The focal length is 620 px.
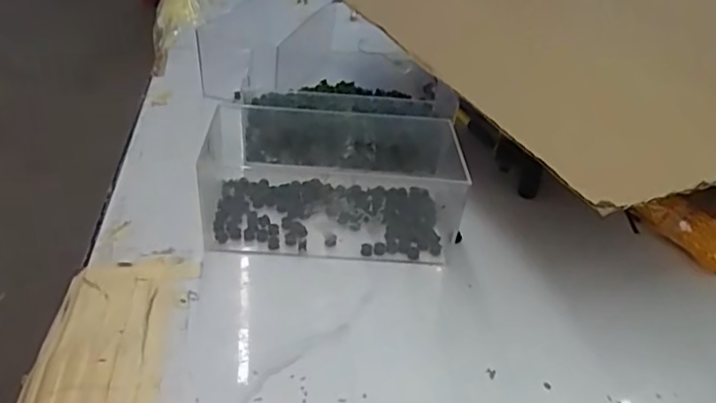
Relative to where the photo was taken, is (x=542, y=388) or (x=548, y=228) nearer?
(x=542, y=388)

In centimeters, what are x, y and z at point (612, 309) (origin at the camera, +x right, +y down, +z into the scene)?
(17.1, 7.3, 42.5)

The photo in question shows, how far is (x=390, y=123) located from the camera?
1.560ft

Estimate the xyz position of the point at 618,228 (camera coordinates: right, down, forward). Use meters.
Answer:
(0.205, 0.021, 0.497)

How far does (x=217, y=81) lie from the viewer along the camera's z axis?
0.628 m

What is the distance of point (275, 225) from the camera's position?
0.444 m

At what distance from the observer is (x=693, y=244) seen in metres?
0.467

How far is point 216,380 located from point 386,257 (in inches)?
5.96

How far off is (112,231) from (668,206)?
1.363 ft

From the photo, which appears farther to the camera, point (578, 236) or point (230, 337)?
point (578, 236)

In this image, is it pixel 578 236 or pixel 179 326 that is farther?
pixel 578 236

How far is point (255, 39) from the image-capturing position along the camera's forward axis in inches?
25.69

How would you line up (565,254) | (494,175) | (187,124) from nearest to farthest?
(565,254) → (494,175) → (187,124)

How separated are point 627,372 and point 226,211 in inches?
11.16

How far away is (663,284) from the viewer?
0.448 meters

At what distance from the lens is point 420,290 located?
0.414m

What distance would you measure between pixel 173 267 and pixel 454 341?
18.9 centimetres

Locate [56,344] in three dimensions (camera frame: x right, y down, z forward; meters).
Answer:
(-0.172, 0.082, 0.345)

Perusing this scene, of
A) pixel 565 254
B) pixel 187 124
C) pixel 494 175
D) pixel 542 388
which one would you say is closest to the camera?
pixel 542 388

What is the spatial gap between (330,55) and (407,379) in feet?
1.467

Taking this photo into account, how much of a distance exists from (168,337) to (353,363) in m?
0.110

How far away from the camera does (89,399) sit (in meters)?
0.313

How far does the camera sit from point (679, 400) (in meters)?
0.363
